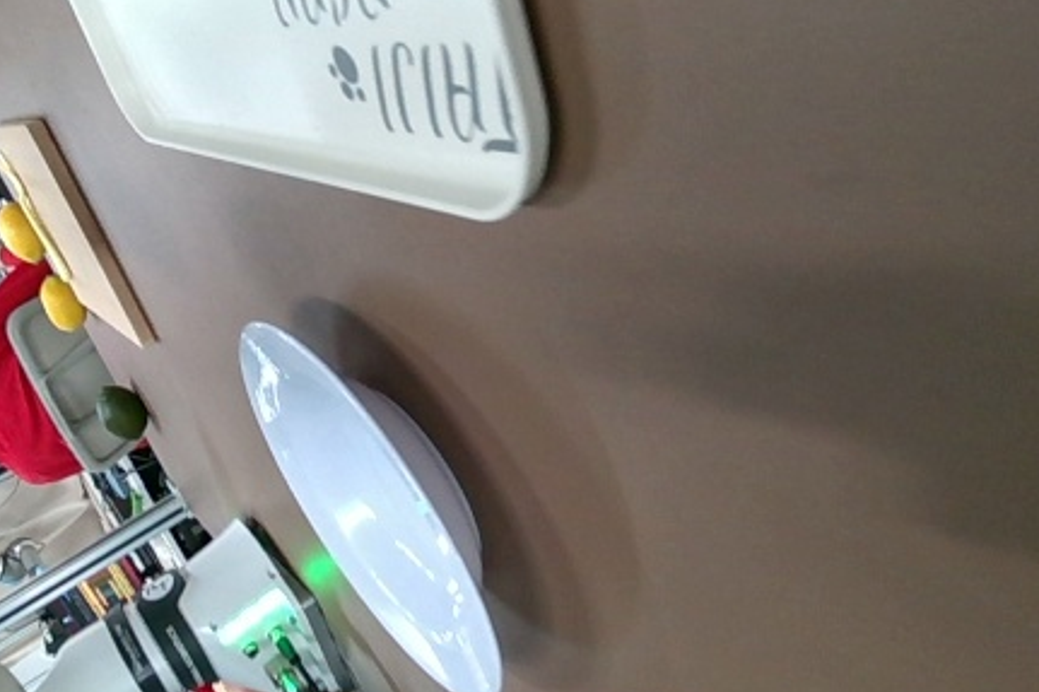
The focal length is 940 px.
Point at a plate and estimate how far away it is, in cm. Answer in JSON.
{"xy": [370, 481], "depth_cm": 50.7}
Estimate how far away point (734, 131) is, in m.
0.19
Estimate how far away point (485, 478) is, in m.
0.40
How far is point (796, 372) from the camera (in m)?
0.21
